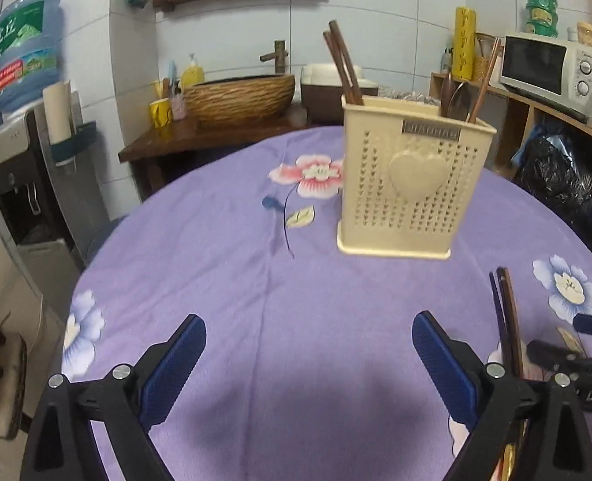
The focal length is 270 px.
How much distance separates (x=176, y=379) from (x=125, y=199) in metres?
0.992

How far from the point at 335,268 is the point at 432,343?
18.3cm

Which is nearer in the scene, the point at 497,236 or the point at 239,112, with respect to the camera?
the point at 497,236

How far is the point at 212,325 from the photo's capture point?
21.6 cm

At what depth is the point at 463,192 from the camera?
221mm

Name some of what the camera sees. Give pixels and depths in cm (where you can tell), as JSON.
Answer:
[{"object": "microwave", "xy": [545, 68]}, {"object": "water jug", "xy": [27, 51]}, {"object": "woven basin", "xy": [240, 95], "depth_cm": 68.1}, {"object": "tap", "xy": [277, 56], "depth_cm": 87.9}]

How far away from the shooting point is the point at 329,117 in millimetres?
712

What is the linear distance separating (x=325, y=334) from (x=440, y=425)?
118mm

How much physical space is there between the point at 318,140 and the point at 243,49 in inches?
30.02

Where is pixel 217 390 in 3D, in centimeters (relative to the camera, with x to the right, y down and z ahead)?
(-5.8, 10.9, 17.0)

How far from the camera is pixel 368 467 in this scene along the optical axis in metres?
0.123

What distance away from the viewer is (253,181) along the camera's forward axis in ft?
1.376

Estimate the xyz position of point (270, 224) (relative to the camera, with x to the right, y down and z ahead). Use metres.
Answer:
(-0.030, -0.019, 0.327)

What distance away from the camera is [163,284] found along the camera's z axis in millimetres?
252

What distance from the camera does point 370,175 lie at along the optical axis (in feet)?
0.742

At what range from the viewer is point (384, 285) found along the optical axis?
247mm

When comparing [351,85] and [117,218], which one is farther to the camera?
[117,218]

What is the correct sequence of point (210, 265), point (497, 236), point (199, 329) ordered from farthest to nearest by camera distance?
point (497, 236) > point (210, 265) > point (199, 329)
